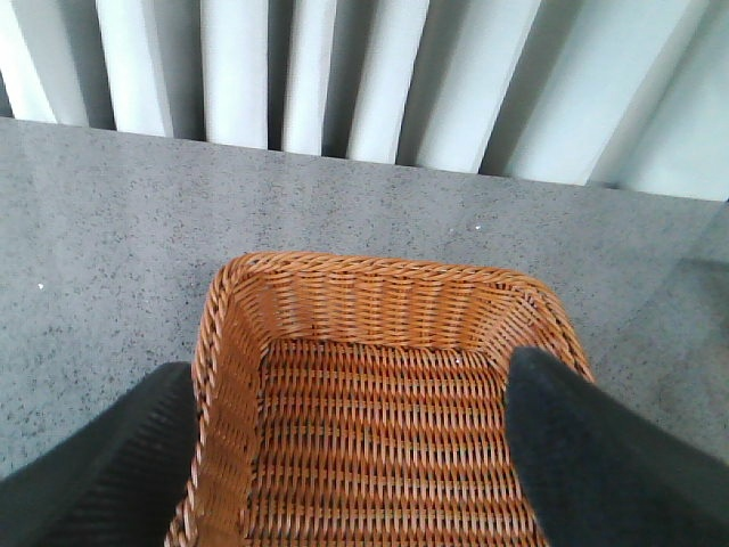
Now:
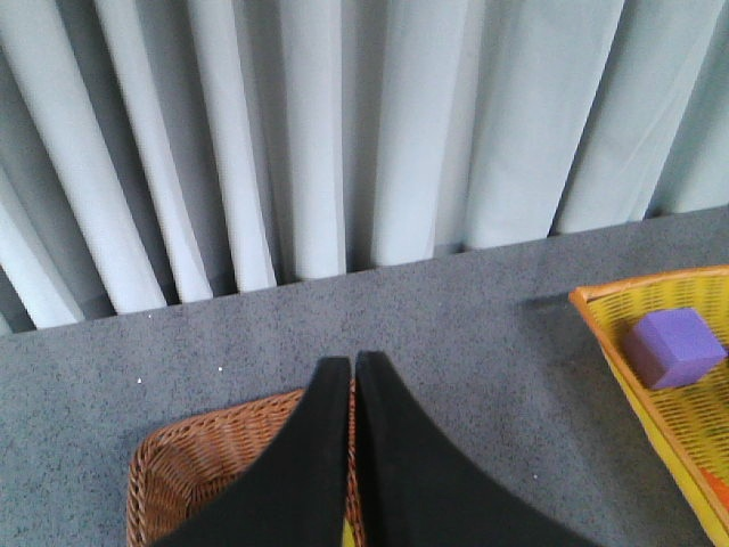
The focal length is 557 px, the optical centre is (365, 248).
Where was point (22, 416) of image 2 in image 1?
[85, 213]
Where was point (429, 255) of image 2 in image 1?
[583, 182]
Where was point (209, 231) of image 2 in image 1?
[343, 72]
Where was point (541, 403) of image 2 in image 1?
[712, 376]
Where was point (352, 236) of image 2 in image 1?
[498, 133]
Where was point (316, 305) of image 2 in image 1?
[440, 197]
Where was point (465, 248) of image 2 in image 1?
[621, 186]
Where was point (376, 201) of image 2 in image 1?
[548, 89]
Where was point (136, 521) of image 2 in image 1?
[208, 345]
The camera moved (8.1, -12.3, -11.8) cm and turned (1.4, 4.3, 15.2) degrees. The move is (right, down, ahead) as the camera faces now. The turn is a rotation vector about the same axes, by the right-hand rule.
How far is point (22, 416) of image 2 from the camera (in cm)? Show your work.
In image 1: (85, 213)
Lens distortion: small
Corrected for the turn = (85, 213) rotated by (-1.4, -4.3, -15.2) degrees = (33, 309)
Shift in y = 309 − 416 = -107 px
Pixels from centre = 309 − 248 = 61 px
Depth = (focal length × move down − pixels from centre × move ahead) ÷ shift = (557 × (-12.3) − 61 × (-11.8)) ÷ (-107) = (-6851.1 − (-719.8)) ÷ (-107) = -6131.3 ÷ (-107) = 57.3 cm
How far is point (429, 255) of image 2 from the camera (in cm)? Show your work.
In image 1: (583, 182)
Lens distortion: small
Corrected for the turn = (583, 182) rotated by (-1.4, -4.3, -15.2) degrees = (514, 149)
Shift in y = 149 − 255 = -106 px
Pixels from centre = 149 − 248 = -99 px
Depth = (focal length × move down − pixels from centre × move ahead) ÷ shift = (557 × (-12.3) − (-99) × (-11.8)) ÷ (-106) = (-6851.1 − 1168.2) ÷ (-106) = -8019.3 ÷ (-106) = 75.7 cm
